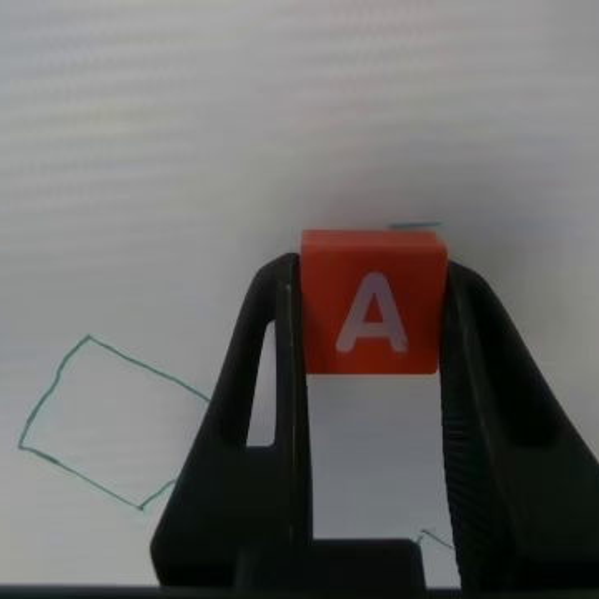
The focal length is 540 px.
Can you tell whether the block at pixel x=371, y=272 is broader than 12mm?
yes
